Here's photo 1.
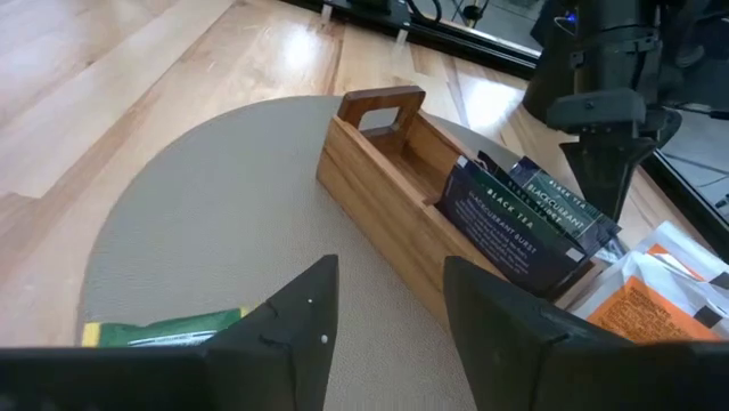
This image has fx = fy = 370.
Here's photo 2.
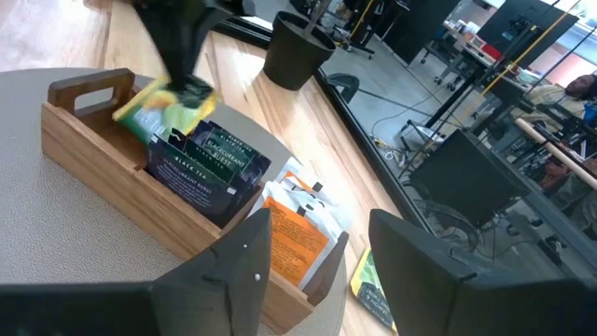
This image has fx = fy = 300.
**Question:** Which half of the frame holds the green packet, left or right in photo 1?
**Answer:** left

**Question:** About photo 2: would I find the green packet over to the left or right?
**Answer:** left

